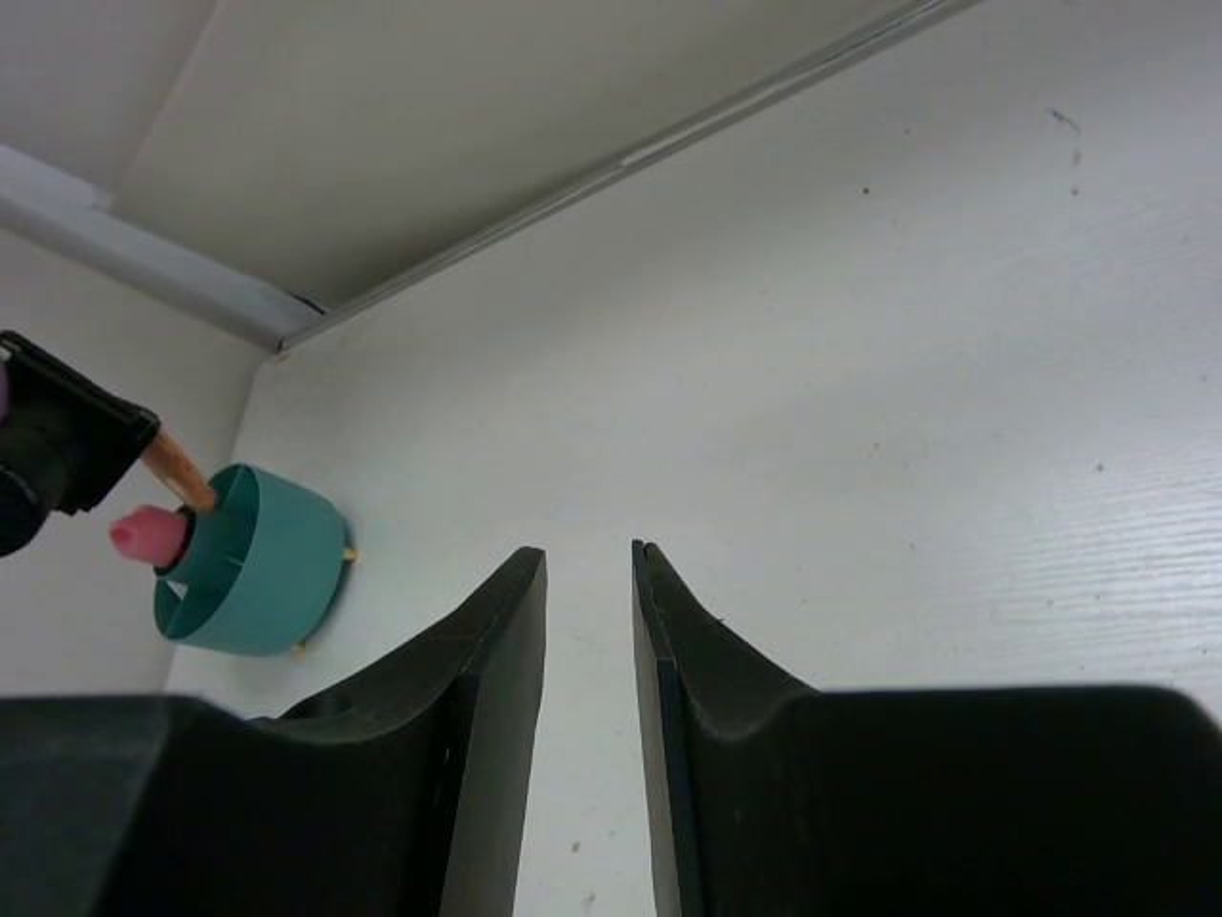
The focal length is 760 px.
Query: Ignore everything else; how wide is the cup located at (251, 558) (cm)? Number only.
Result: 11.7
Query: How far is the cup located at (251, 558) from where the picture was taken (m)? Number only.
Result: 0.542
